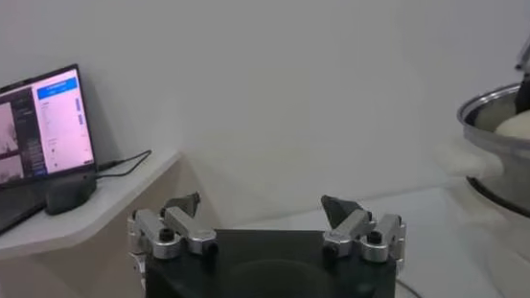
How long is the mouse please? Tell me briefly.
Looks like 0.083m.
